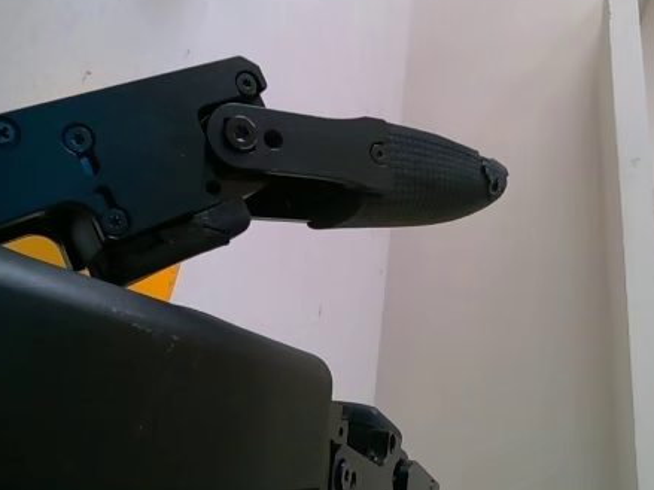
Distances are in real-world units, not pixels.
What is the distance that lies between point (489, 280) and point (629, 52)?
28.5 cm

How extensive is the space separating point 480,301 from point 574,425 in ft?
0.532

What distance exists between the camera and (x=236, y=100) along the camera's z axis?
95 mm

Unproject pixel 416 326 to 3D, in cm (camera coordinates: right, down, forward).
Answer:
(10.7, 9.9, 73.0)

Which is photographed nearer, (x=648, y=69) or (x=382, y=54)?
(x=382, y=54)

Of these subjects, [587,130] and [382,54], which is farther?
[587,130]

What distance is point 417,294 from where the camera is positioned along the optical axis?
738 millimetres

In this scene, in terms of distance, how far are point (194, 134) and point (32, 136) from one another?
23 mm

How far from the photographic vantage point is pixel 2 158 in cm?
7.3

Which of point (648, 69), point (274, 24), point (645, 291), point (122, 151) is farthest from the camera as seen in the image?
point (648, 69)

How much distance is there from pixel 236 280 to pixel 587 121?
1.831ft

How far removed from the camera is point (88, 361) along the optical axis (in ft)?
0.201

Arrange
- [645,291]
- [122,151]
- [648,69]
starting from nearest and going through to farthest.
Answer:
1. [122,151]
2. [645,291]
3. [648,69]

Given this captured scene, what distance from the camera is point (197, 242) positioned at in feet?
0.290

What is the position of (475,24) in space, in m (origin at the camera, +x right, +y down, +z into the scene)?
(0.197, -0.293, 0.780)

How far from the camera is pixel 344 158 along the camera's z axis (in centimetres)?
9.9

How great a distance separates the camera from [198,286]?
298 mm

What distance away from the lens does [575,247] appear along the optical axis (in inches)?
27.34

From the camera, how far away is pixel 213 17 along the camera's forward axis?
0.294 m

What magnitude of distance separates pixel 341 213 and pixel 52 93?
14.5 centimetres

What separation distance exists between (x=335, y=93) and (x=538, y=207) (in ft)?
1.194

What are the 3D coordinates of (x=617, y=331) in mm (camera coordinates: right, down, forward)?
(292, 87, 617)
